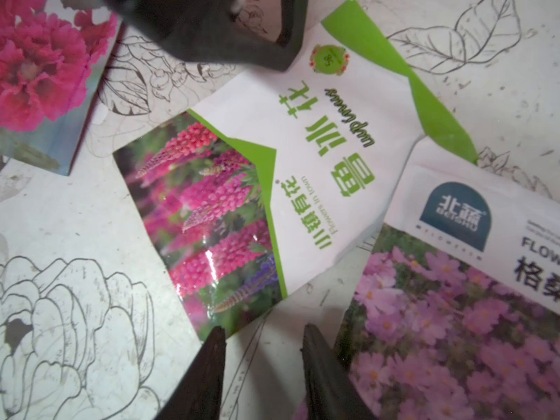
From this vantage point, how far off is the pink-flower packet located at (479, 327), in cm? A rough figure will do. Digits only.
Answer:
10
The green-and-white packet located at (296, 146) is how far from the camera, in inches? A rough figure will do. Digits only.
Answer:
5
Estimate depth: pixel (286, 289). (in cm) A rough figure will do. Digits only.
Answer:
11
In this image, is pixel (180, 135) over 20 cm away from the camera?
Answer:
No
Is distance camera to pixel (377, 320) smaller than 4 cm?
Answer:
No
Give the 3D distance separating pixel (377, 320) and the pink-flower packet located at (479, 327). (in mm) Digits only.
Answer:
38
